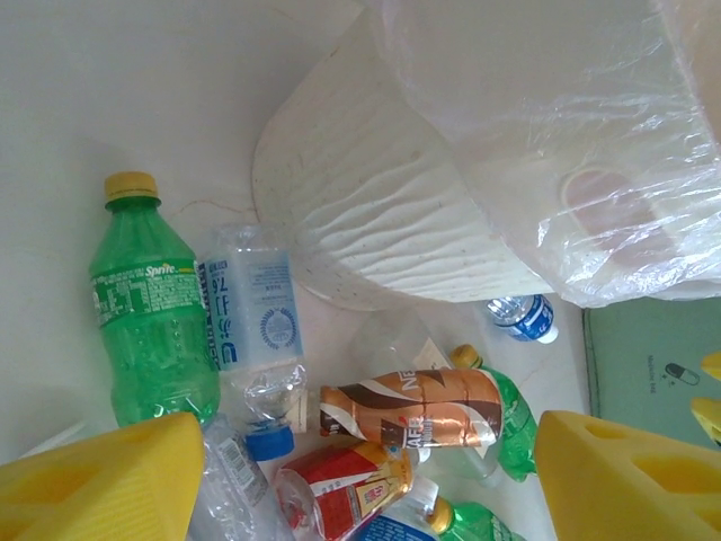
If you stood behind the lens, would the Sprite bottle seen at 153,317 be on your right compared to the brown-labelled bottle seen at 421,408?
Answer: No
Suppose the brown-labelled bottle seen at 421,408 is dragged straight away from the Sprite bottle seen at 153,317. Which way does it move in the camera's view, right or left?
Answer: Right
